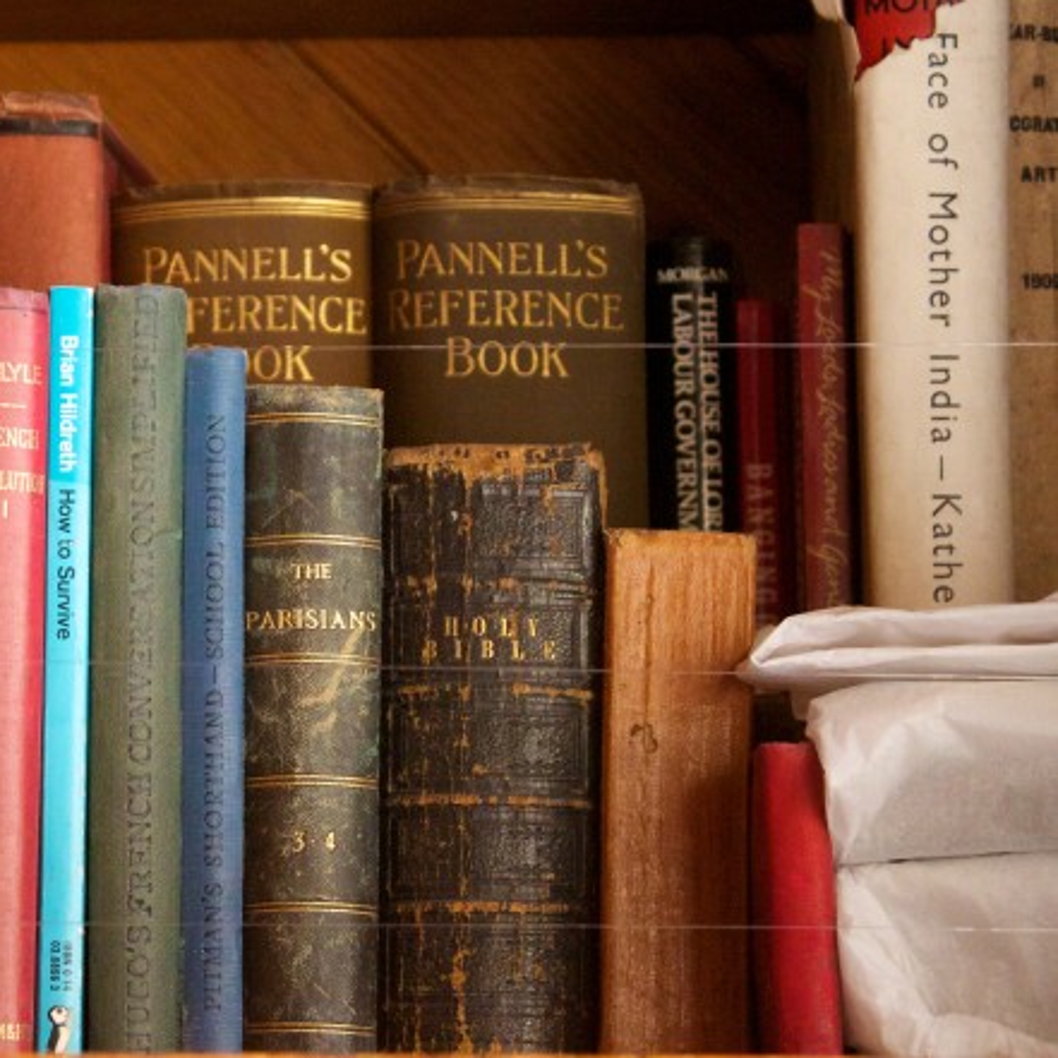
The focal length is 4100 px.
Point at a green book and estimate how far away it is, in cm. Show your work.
Position in the image: (137, 675)
Opposite edges: (130, 1049), (137, 286)
Size in the image = sqrt((137 - 130)^2 + (1049 - 286)^2) = 763 px
Actual size ≈ 17.9 cm
Depth = focal length * actual size / size in the image = 4100 * 17.9 / 763 = 96.2 cm
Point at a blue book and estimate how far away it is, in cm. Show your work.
Position in the image: (212, 704)
Opposite edges: (212, 349), (212, 1049)
Size in the image = 1049 - 349 = 700 px
Actual size ≈ 16.5 cm
Depth = focal length * actual size / size in the image = 4100 * 16.5 / 700 = 96.6 cm
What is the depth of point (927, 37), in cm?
103.1
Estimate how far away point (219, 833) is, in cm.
96.4
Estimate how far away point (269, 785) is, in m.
0.969
